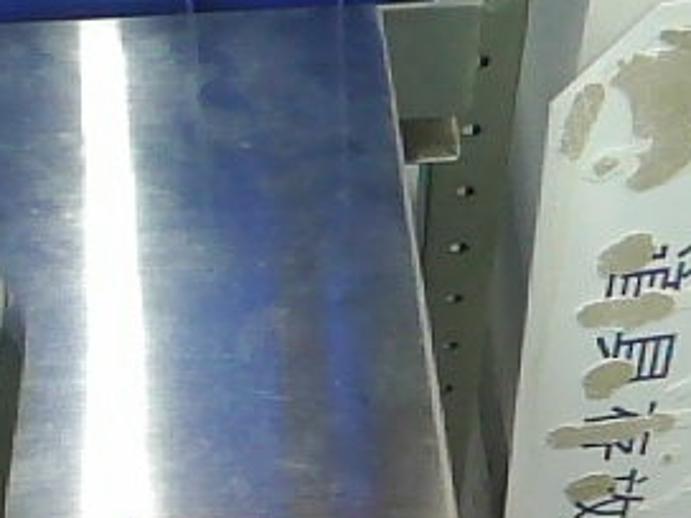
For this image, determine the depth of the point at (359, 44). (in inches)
20.4 inches
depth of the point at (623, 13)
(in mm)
811 millimetres
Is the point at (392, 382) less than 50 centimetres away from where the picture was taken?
yes
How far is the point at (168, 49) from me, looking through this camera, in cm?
51.7 centimetres
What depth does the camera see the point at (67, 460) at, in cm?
37.0 centimetres
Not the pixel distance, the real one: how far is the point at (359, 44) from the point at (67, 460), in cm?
22.7 centimetres
